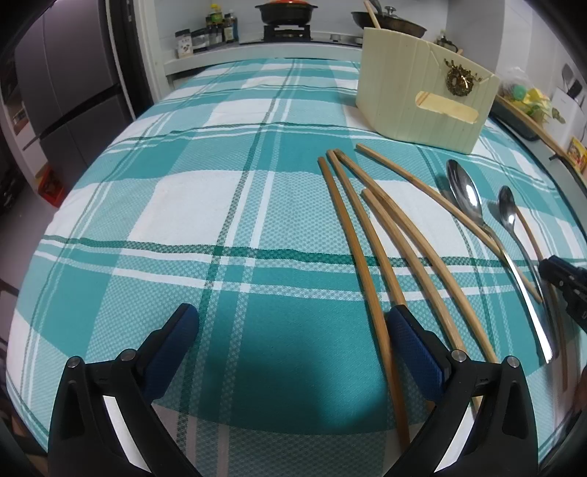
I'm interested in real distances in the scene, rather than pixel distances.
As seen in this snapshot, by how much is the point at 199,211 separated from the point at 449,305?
6.88 inches

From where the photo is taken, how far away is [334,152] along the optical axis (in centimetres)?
18.9

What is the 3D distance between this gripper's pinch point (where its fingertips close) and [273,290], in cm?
1.9

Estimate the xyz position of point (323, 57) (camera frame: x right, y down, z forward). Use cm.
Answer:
(9.5, -54.8, 49.8)

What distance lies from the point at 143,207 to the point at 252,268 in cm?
11.2

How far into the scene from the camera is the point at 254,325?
0.105 meters

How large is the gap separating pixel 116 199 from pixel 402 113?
29.6cm

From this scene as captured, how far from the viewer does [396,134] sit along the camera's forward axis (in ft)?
0.683

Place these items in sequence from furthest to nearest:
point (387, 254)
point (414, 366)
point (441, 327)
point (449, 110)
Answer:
point (449, 110), point (387, 254), point (441, 327), point (414, 366)

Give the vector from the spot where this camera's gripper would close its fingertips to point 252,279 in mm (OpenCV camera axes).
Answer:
(-21, -15, -10)

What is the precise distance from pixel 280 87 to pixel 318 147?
0.214 m

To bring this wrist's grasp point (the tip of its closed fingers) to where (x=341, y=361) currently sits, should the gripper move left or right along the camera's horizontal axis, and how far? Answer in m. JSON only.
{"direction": "right", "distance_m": 0.024}

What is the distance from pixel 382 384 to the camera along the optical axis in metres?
0.086

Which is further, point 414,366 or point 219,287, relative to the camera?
point 219,287

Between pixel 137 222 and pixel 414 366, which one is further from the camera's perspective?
pixel 137 222

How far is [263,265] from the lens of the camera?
125 mm

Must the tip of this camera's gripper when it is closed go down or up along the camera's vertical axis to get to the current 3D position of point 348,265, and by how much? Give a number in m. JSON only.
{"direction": "up", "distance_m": 0.022}

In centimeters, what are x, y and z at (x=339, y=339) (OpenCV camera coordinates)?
(2.3, 4.7, 10.1)

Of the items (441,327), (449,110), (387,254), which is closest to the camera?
(441,327)

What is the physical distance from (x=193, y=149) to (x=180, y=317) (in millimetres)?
177

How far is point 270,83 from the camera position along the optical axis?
13.18 inches

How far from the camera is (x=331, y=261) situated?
0.416ft

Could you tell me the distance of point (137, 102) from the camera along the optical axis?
1.736ft

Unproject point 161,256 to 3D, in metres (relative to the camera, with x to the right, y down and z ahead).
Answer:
(-0.084, 0.009, 0.128)

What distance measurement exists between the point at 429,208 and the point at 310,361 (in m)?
0.140

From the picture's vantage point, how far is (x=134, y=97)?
1.672 ft
